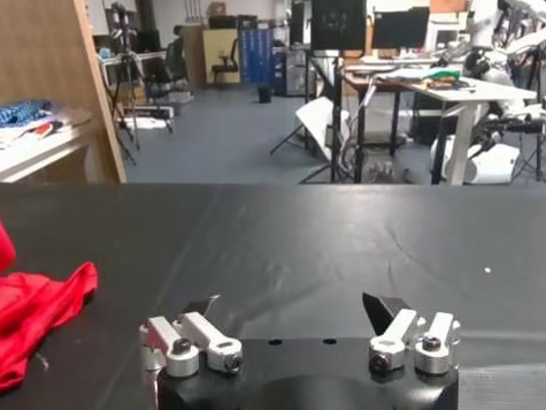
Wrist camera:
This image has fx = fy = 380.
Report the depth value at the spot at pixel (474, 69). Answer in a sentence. In camera coordinates, the spot at pixel (474, 69) has a depth of 7.6 feet.
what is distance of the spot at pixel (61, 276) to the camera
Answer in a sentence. The range from the camera to the spot at pixel (61, 276) is 1.4 feet.
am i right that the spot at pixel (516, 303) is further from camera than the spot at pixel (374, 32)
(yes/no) No
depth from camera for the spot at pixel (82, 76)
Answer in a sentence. The range from the camera to the spot at pixel (82, 76) is 4.7 feet.
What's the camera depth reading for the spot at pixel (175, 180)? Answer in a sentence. From the lens, the spot at pixel (175, 180) is about 9.9 feet away.
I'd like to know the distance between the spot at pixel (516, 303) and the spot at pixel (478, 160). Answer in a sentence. Between the spot at pixel (516, 303) and the spot at pixel (478, 160), the distance is 8.1 feet.
